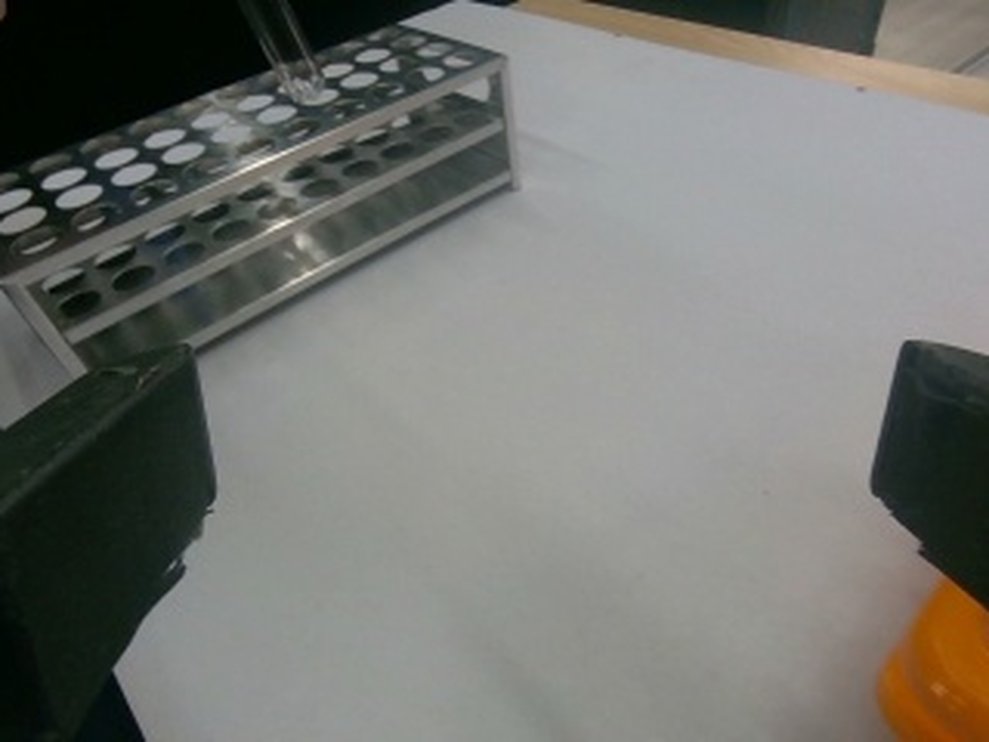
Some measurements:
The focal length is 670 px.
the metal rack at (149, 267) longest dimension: 24.1 cm
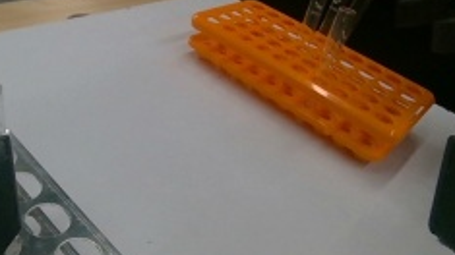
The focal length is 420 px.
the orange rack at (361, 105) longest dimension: 23.9 cm
